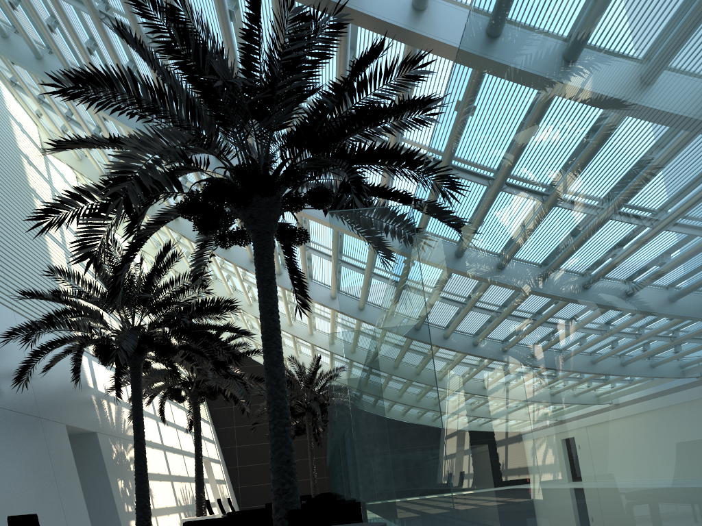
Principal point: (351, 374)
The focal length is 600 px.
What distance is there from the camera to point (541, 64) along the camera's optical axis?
1595 millimetres

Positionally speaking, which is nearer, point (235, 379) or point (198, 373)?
point (235, 379)

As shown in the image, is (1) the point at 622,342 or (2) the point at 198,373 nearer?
(1) the point at 622,342

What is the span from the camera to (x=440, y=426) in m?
3.36

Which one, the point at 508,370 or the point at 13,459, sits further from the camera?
the point at 13,459

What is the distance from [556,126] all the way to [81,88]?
5310 mm

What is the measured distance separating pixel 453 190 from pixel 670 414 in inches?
67.1

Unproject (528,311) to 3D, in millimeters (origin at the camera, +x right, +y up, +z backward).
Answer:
(555, 197, -1871)

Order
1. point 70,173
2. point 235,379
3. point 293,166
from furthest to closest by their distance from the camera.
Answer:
point 70,173 → point 235,379 → point 293,166

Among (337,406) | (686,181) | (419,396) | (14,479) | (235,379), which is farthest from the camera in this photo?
(235,379)

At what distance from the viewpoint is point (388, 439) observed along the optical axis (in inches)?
131

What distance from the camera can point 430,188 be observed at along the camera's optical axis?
10.1 feet

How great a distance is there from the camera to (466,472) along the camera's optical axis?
2900mm

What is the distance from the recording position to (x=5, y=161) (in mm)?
15874

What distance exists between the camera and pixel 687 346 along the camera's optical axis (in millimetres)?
1096

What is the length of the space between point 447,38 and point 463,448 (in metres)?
6.08

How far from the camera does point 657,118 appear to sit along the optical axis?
112cm

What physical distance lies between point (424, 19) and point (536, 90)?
651 cm

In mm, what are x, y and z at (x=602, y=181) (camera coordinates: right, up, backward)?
(564, 431, -1337)

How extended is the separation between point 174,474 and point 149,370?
6.57 metres

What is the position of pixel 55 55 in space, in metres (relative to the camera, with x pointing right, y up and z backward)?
(-6.83, 7.37, -13.79)

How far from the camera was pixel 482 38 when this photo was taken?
204cm

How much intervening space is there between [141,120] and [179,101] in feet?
27.0
